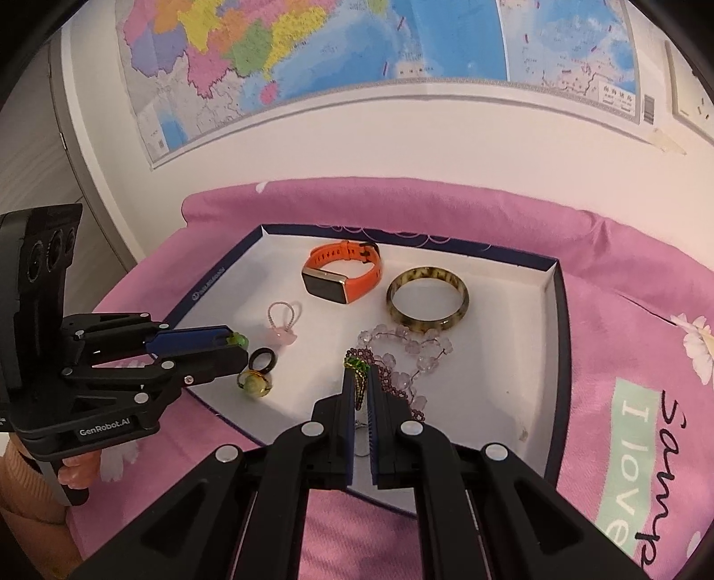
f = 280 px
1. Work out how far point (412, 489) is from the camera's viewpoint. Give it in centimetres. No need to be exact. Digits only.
12
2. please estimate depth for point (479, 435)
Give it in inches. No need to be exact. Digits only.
5
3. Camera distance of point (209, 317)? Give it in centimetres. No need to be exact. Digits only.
23
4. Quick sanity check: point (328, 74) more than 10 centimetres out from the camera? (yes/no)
Yes.
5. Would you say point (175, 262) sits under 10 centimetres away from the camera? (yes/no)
No.
